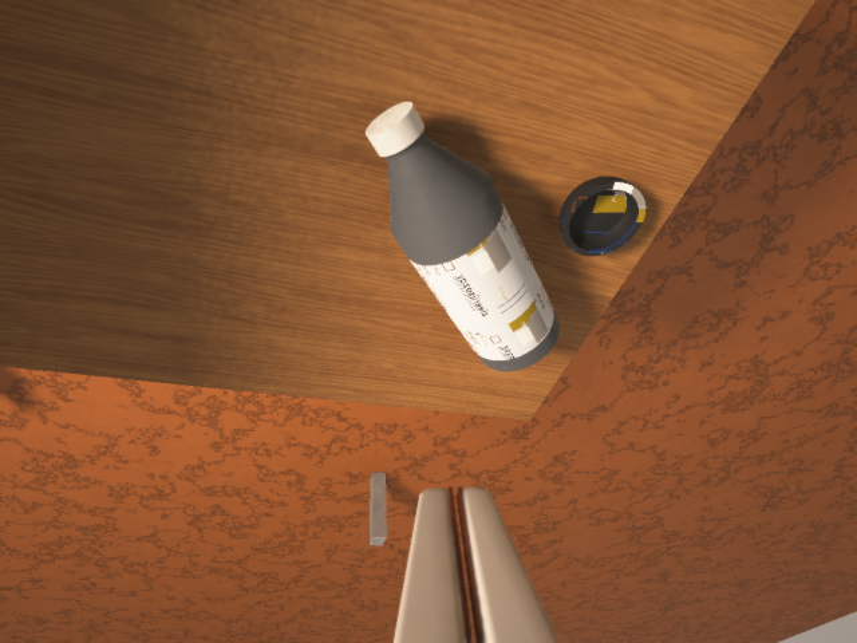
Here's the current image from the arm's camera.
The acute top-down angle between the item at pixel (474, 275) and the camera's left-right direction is 61°.
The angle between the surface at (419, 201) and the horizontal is 32°.
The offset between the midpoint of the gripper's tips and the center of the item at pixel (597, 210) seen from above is 15.2 cm.
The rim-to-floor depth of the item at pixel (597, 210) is 1.5 cm.
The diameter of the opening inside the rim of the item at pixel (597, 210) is 4.9 cm.
